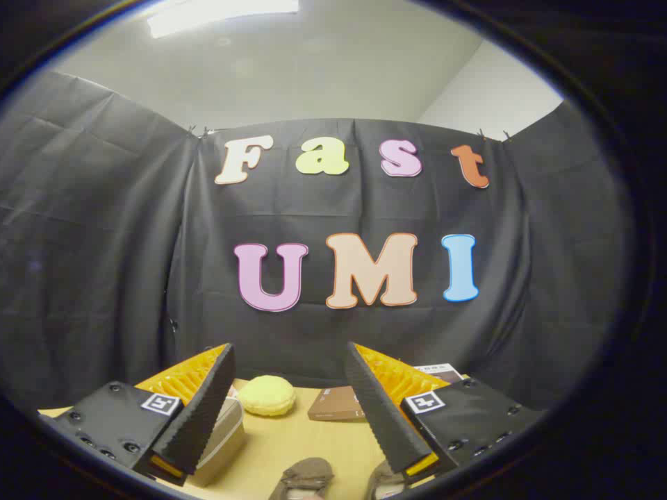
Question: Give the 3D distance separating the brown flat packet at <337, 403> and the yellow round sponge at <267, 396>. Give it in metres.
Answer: 0.195 m.

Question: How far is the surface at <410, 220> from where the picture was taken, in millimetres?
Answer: 896 mm.

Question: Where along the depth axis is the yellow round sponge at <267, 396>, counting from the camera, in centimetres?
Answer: 45.7 cm.

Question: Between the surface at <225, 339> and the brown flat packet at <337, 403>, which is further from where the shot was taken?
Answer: The surface at <225, 339>.

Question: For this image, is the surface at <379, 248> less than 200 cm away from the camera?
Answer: Yes.

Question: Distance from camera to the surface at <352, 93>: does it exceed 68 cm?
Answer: Yes.

